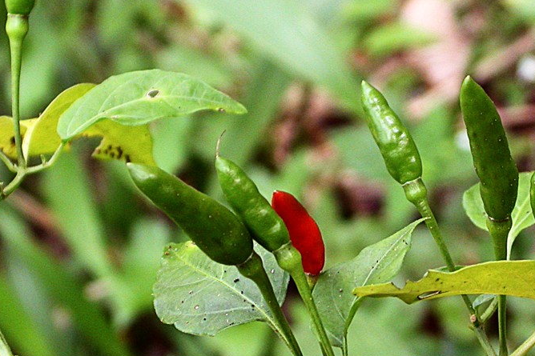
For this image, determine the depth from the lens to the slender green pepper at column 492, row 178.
22.3 cm
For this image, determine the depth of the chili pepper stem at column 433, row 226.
22.5 cm
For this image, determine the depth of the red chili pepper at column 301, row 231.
24.6 cm
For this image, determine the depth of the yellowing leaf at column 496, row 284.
21.7 cm
